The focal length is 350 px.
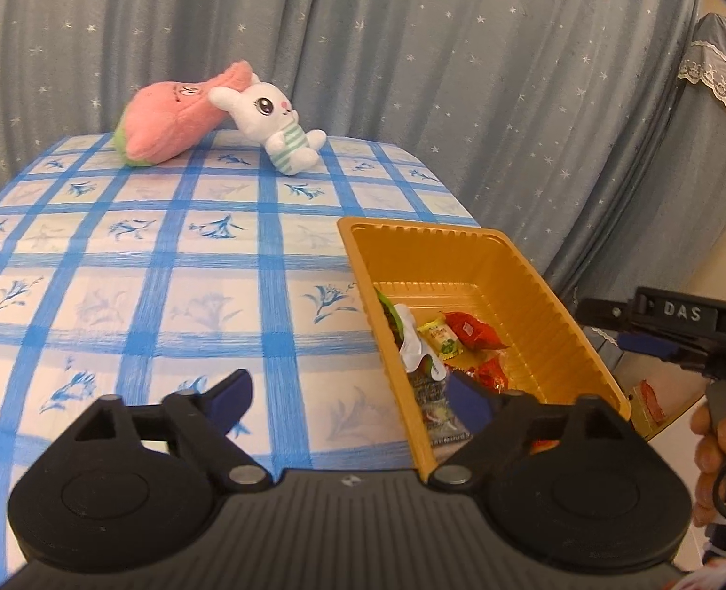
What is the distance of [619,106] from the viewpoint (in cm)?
74.2

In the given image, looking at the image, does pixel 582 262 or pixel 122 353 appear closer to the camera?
pixel 122 353

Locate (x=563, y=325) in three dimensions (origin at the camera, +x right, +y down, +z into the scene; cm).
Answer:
(19.6, 3.0, 30.4)

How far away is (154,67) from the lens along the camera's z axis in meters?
0.527

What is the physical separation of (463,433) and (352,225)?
212 millimetres

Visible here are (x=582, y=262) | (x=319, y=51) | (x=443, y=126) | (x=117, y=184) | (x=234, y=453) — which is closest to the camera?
(x=234, y=453)

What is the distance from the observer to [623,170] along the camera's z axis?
3.108 feet

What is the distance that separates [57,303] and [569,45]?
1.221 metres

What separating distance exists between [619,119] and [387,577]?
122.9 centimetres

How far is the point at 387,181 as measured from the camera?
57.7 cm

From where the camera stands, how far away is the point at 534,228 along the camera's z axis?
3.524 ft

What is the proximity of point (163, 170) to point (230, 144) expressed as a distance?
0.159 m

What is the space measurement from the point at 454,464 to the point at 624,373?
1.652 meters

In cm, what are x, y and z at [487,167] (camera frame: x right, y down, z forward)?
(38.1, -38.7, 97.4)

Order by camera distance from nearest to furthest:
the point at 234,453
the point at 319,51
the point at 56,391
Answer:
the point at 234,453 < the point at 56,391 < the point at 319,51

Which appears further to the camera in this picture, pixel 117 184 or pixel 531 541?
pixel 117 184

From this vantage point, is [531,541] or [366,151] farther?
[366,151]

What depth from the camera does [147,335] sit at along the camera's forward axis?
255 mm

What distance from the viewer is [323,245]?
1.314 ft

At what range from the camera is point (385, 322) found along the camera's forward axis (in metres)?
0.246

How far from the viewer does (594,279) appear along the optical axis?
3.651 ft

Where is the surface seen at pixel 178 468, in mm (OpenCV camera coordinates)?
(-36, 35, 56)

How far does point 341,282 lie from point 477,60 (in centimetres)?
68.6
